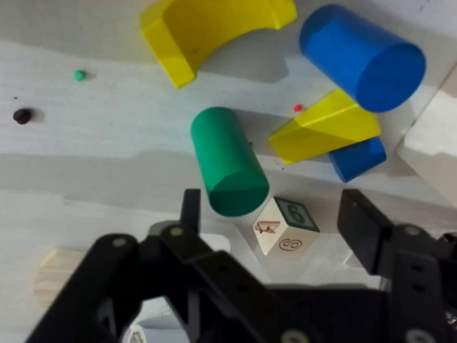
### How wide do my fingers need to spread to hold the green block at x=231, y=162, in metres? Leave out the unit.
0.027

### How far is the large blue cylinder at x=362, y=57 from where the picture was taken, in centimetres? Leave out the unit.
13.6

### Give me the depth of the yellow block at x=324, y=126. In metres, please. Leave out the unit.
0.202

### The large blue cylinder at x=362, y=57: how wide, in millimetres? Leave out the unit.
29

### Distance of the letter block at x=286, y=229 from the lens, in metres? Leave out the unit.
0.226

